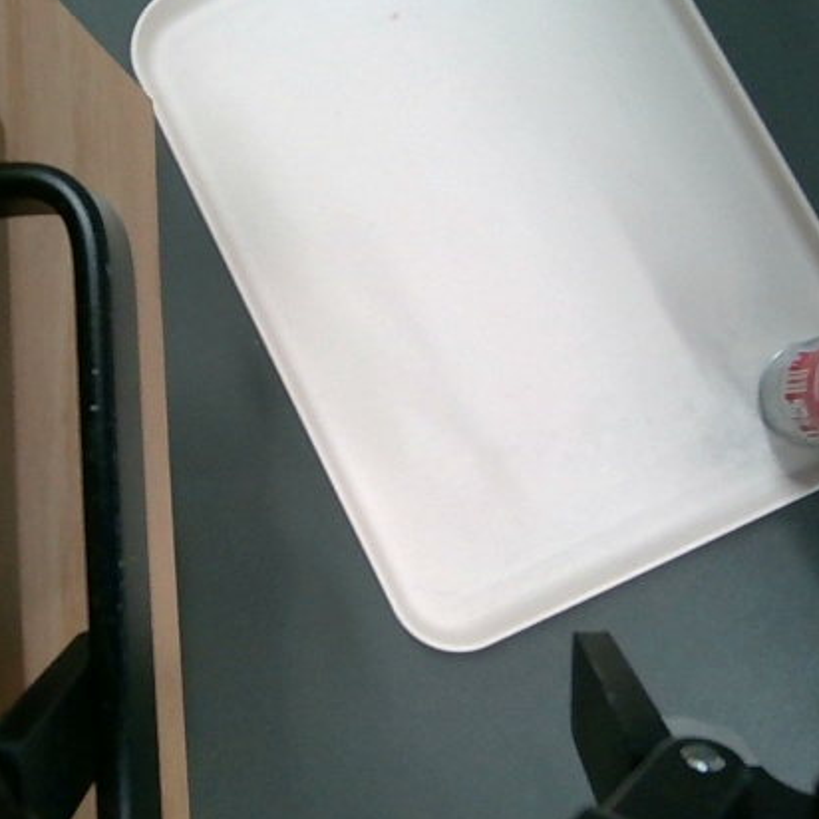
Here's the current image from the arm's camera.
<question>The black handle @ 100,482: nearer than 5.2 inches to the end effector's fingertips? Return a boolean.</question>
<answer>True</answer>
